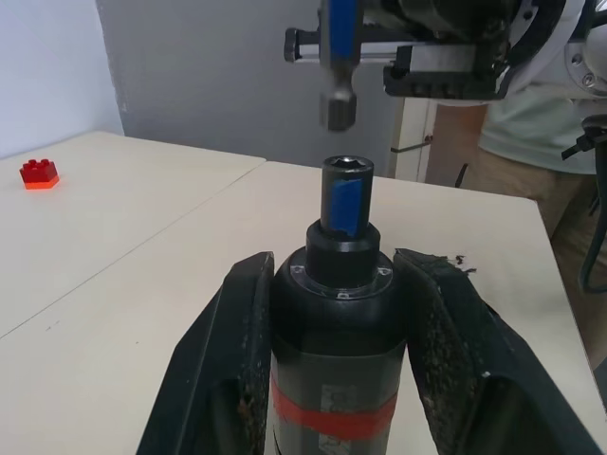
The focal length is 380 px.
The estimated depth of pixel (x=333, y=196) from the camera is 76 millimetres.
In the real scene, pixel (x=310, y=228) and pixel (x=110, y=71) are separated by 786 millimetres, point to point.
Relative to the camera, pixel (x=20, y=300) sits at a depth of 283 millimetres.
Measured point to point, pixel (x=20, y=300) and pixel (x=333, y=196) are 311 millimetres apart.
In camera coordinates, pixel (x=277, y=290) has a depth of 85 millimetres.
Between pixel (x=407, y=39) and pixel (x=110, y=71), the one closer to the camera is pixel (x=407, y=39).
The actual distance between pixel (x=277, y=290) and pixel (x=15, y=160) is close to 646 millimetres.
Pixel (x=310, y=228) sits 83 millimetres from the camera.
